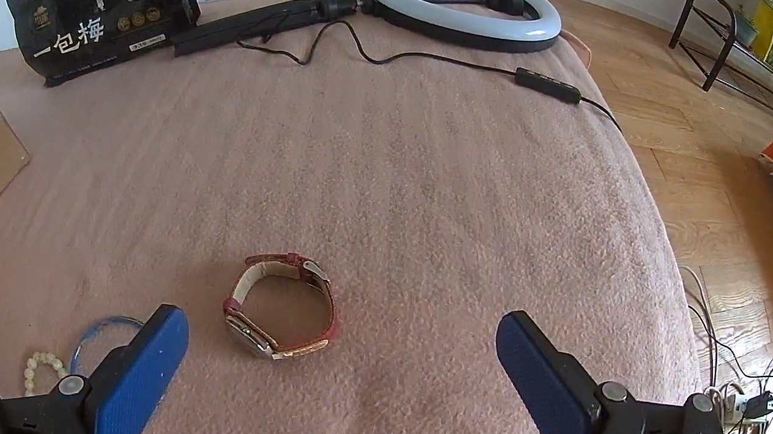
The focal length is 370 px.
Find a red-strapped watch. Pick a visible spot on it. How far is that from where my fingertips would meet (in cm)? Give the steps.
Where the fingertips would meet: at (341, 301), depth: about 12.9 cm
Red-strapped watch: at (293, 266), depth: about 20.0 cm
Ahead = object depth - fingertip depth = 20.0 - 12.9 = 7.1 cm
Right of the fingertips: about -2.6 cm
Down from the fingertips: about 0.0 cm
Total distance = sqrt(ahead^2 + right^2 + down^2) = sqrt(7.1^2 + (-2.6)^2 + 0.0^2) = 7.6 cm
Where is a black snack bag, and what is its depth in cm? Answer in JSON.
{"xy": [118, 1], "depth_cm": 32.8}
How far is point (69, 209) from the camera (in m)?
0.25
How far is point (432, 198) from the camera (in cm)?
24.0
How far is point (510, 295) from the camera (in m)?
0.20
